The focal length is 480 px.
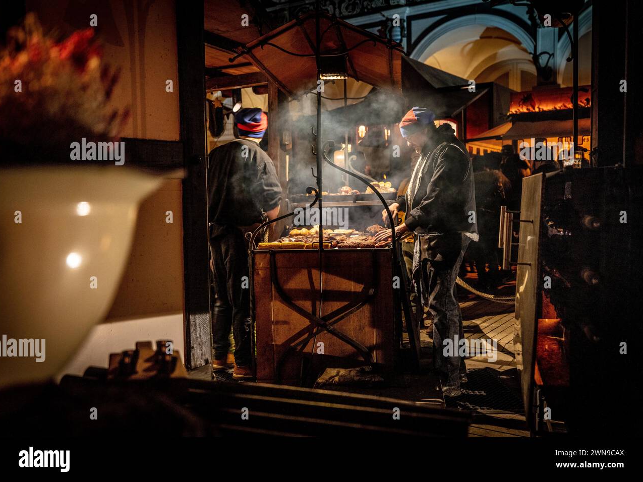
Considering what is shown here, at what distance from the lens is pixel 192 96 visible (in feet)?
14.9

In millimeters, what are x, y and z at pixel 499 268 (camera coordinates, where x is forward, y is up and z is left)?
(10729, -617, -3988)

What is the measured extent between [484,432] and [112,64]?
4415 mm

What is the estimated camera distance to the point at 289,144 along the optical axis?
848 centimetres

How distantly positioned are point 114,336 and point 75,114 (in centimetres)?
184

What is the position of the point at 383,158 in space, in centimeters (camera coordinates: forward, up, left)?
(1244, 215, -162)

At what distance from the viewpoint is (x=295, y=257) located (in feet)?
15.0

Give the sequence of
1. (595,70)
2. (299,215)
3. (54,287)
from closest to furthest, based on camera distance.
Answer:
1. (54,287)
2. (595,70)
3. (299,215)

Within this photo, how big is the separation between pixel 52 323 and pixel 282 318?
1.93 metres

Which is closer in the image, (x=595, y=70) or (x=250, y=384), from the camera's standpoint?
(x=250, y=384)

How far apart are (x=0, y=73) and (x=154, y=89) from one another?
1238mm

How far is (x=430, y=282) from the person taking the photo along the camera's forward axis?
197 inches

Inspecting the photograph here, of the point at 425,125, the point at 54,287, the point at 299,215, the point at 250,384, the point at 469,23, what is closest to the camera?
the point at 250,384

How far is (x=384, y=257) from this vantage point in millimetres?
4477

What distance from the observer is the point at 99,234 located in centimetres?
392

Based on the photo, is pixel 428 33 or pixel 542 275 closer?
pixel 542 275

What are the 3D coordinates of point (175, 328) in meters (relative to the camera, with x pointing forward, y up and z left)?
(4.55, -0.83, 1.39)

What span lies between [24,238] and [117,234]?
0.76 metres

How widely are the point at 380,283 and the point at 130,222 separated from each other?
2.31 meters

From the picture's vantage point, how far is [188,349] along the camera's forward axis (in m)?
4.63

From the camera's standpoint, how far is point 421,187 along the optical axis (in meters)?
5.20

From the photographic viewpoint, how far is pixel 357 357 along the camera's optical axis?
448 centimetres
